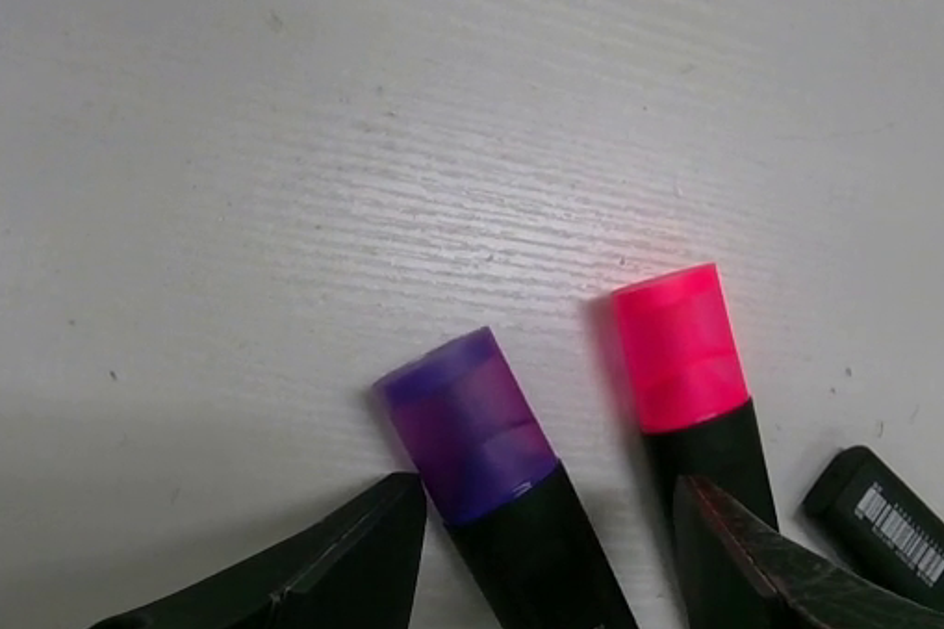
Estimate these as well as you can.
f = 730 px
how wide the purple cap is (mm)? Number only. 25
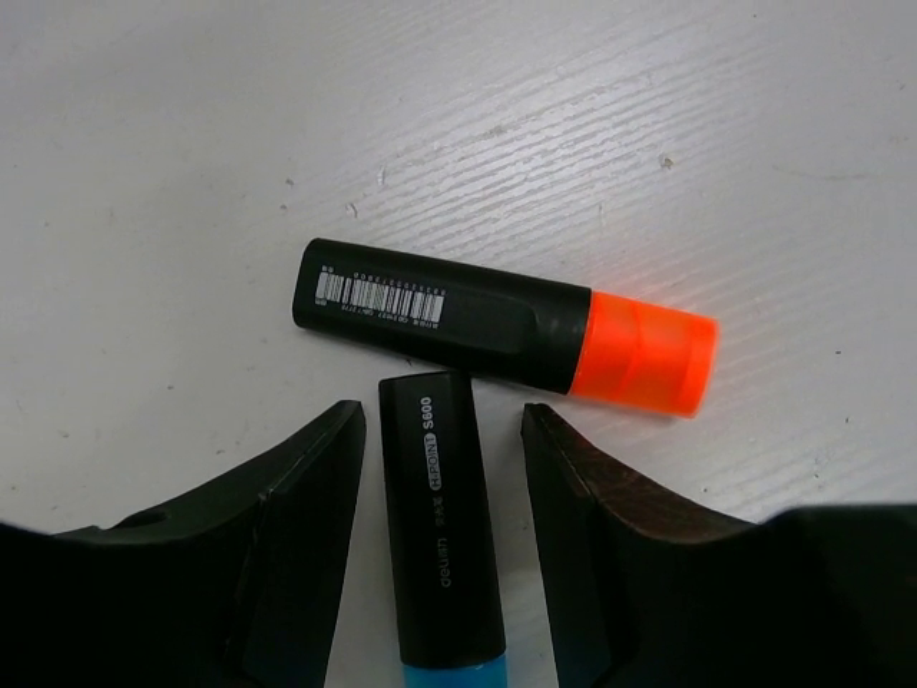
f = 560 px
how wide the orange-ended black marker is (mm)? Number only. 26
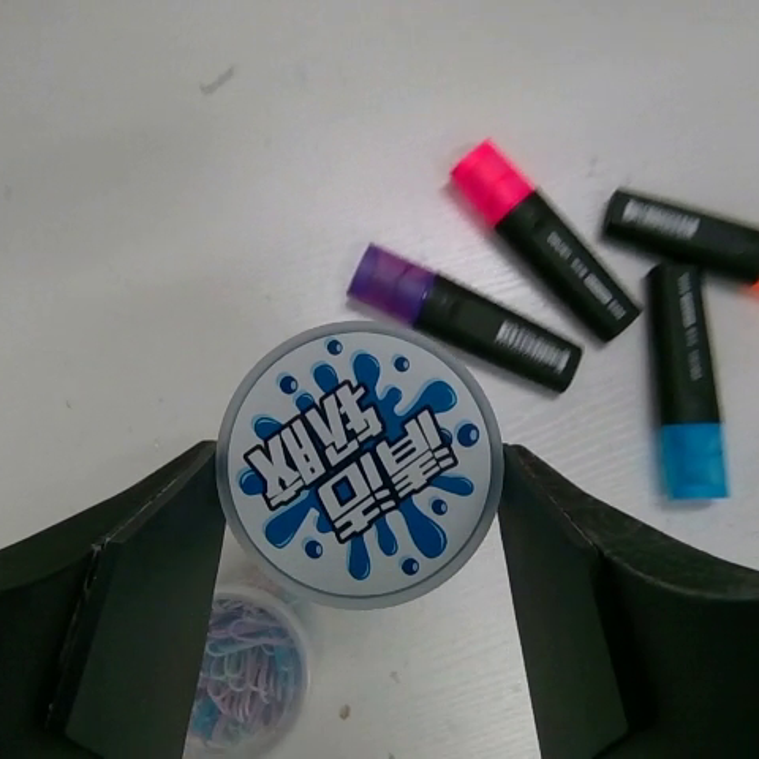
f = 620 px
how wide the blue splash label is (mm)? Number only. 62
